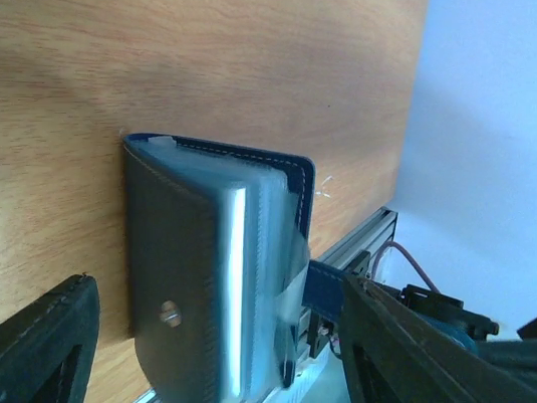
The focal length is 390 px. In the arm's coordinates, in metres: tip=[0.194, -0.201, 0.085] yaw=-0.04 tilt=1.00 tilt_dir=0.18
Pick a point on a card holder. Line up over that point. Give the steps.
Card holder: pixel (215, 296)
Where the gripper would land: (35, 220)
Error right in the image ≈ 0.016 m
Error up in the image ≈ -0.012 m
Image right, in the arm's axes = (cos(yaw), sin(yaw)) = (cos(-0.04), sin(-0.04)) = (0.999, -0.040)
Image up, in the arm's axes = (-sin(yaw), cos(yaw)) = (0.040, 0.999)
Move = error right × image right + error up × image up = 0.016 × (0.999, -0.040) + (-0.012) × (0.040, 0.999) = (0.016, -0.013) m
Target = tip + move = (0.194, -0.201) + (0.016, -0.013) = (0.210, -0.214) m
Distance to move = √(0.016² + (-0.013)²) = 0.021 m
Lined up before moving (within 0.02 m)? 0.021 ≥ 0.02, so no
